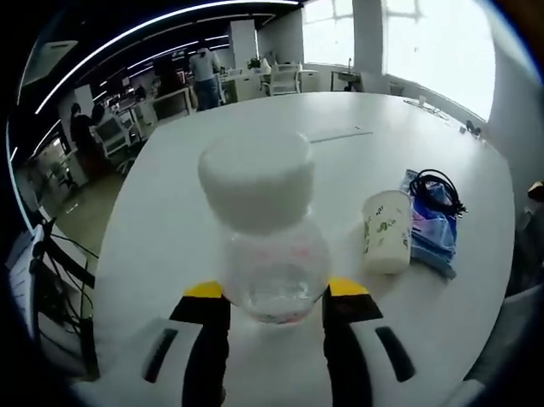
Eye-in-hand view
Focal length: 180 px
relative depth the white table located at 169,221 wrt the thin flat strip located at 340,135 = -17 centimeters
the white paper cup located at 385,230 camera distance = 16 centimeters
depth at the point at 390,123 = 52 centimeters
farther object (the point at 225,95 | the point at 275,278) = the point at 225,95
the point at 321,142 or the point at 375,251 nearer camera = the point at 375,251
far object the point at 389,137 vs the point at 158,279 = the point at 389,137
